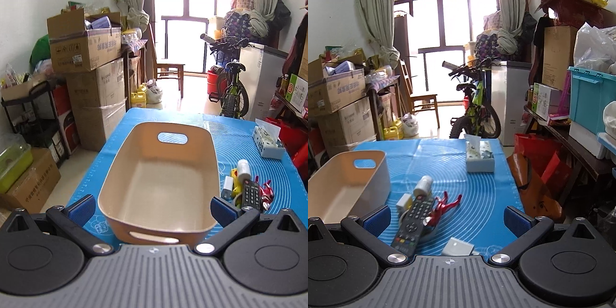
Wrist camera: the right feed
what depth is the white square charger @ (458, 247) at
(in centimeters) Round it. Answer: 31 centimeters
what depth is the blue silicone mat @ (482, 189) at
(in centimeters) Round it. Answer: 50 centimeters
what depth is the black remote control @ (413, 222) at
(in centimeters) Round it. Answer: 34 centimeters
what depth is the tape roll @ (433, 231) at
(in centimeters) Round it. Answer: 35 centimeters
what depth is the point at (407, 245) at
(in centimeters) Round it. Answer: 29 centimeters
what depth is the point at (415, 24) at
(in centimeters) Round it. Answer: 248 centimeters
